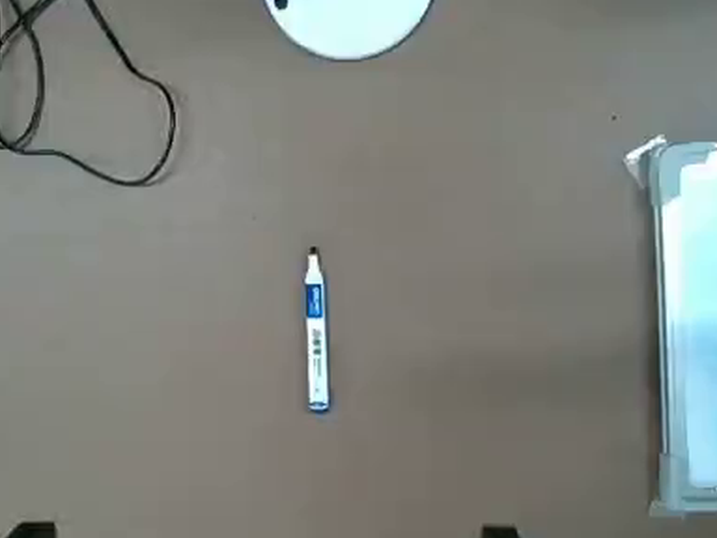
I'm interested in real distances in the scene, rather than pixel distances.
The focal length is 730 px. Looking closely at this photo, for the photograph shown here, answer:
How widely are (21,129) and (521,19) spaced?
0.418 m

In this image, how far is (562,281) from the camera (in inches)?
23.65

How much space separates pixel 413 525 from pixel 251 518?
0.454ft

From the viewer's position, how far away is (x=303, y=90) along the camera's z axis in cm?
59.3

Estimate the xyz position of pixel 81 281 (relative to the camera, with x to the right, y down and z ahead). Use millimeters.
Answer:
(-234, 10, 598)

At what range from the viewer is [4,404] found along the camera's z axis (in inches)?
23.69

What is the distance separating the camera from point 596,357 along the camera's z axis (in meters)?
0.604

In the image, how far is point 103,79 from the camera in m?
0.591

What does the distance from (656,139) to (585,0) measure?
12.3 centimetres

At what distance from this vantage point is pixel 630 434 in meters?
0.607

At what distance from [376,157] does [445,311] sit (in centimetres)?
13.7

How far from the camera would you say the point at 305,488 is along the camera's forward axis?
606mm

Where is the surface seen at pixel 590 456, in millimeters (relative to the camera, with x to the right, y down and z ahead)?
(192, 156, 607)

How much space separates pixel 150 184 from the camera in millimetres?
595

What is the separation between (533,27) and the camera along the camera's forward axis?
1.941 ft

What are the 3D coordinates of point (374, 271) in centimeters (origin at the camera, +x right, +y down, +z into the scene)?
(1.2, 0.3, 59.9)

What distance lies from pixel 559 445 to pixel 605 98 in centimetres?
28.4

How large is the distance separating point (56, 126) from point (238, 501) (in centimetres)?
35.1
